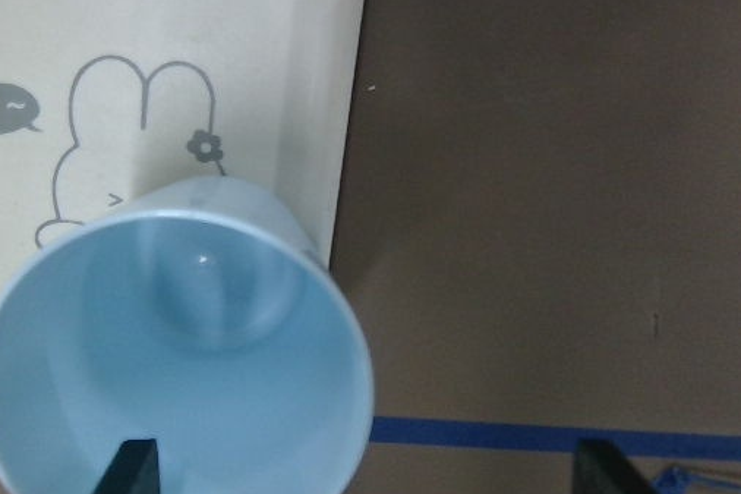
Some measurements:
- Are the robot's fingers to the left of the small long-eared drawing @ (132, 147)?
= No
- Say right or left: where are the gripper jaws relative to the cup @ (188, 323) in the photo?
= right
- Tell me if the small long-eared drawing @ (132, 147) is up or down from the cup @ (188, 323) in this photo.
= up
